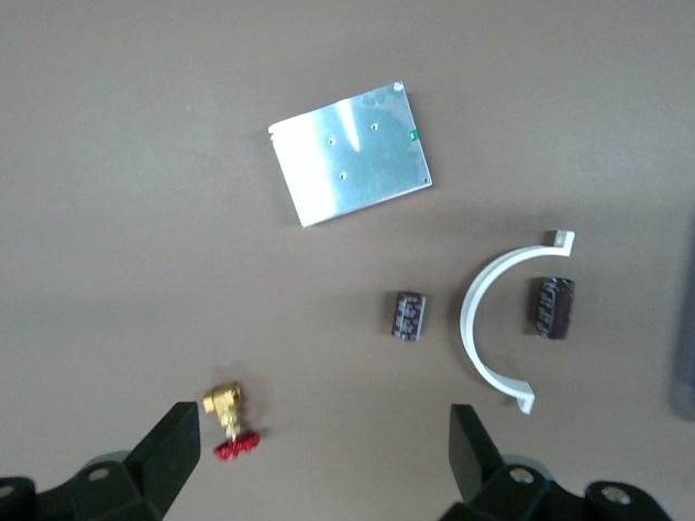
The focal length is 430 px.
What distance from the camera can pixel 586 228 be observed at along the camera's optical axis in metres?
0.446

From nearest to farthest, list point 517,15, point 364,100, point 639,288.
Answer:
point 364,100 < point 517,15 < point 639,288

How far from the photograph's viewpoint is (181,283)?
461mm

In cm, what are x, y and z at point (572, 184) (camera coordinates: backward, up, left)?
(-43.9, 7.9, -23.3)

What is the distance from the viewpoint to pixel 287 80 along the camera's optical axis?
0.426 metres

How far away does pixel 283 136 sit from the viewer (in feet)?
1.287

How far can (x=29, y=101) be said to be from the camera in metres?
0.431

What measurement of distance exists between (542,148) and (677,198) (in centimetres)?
15.4

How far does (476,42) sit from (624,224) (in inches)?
9.58

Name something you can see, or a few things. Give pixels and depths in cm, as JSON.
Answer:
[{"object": "black capacitor", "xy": [408, 316], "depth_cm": 43.6}, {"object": "brown capacitor", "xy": [553, 307], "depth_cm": 43.2}]

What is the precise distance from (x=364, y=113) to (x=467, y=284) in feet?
0.680

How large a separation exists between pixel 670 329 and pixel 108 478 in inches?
21.66

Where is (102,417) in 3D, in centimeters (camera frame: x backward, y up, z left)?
(-48.8, -18.1, 28.3)

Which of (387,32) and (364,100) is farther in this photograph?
(387,32)

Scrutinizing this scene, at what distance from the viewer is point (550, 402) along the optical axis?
1.572 feet

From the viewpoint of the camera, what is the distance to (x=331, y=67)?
1.388ft

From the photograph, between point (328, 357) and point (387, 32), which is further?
point (328, 357)

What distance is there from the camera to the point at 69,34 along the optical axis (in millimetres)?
421
